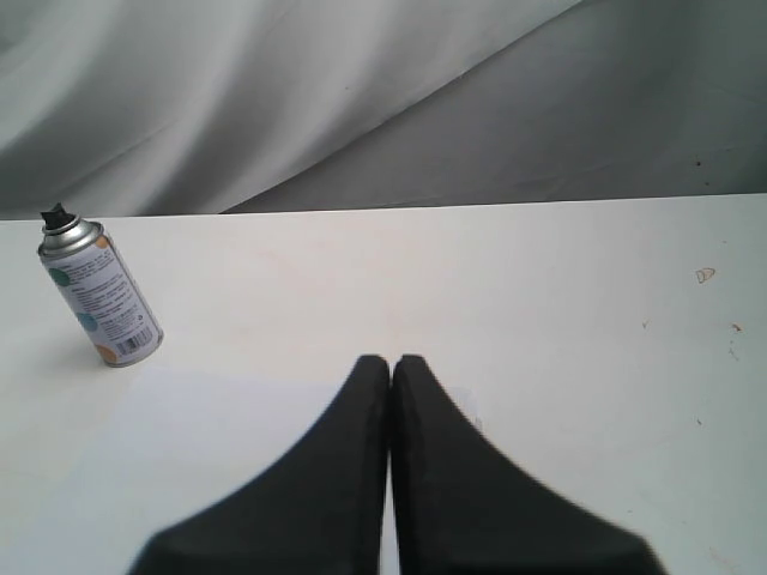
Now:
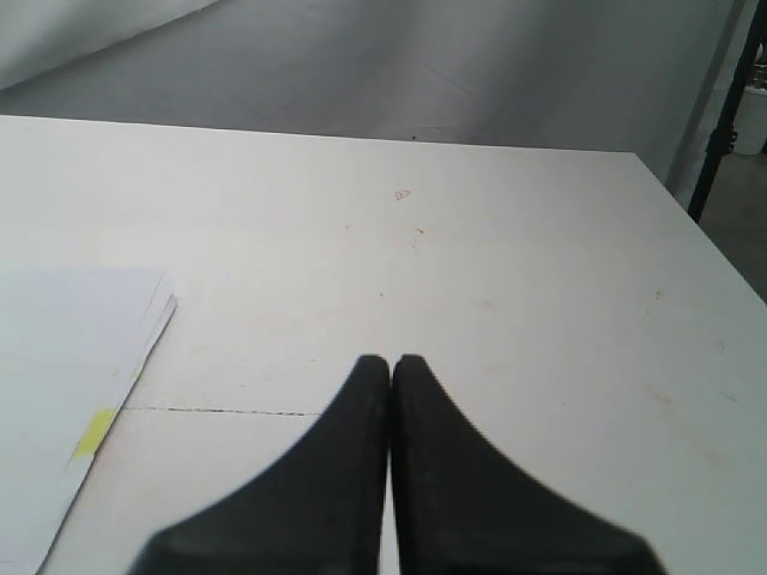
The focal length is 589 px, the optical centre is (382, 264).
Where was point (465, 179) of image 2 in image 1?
out of view
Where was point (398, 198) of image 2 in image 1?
[701, 280]
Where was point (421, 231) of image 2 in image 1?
[736, 328]
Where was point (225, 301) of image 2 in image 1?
[524, 423]
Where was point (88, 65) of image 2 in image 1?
[367, 140]
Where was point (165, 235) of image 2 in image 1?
[458, 339]
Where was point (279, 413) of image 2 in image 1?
out of view
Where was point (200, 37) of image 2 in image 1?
[463, 99]
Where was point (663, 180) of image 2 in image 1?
out of view
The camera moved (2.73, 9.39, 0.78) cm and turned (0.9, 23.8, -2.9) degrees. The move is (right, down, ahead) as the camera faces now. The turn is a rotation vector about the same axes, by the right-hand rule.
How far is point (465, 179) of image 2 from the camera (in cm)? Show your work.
In image 1: out of view, so can't triangulate
Estimated depth ≈ 61.6 cm
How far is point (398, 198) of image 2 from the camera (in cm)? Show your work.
In image 1: (701, 280)
Lens distortion: small
Without the rotation = (701, 280) rotated by (-0.9, -23.8, 2.9) degrees = (429, 295)
Shift in y = 295 − 198 = 97 px
Pixels from centre = 295 − 264 = 31 px
Depth = (focal length × move down − pixels from centre × move ahead) ÷ shift = (589 × 9.39 − 31 × 0.78) ÷ 97 = (5530.71 − 24.18) ÷ 97 = 5506.53 ÷ 97 = 56.8 cm
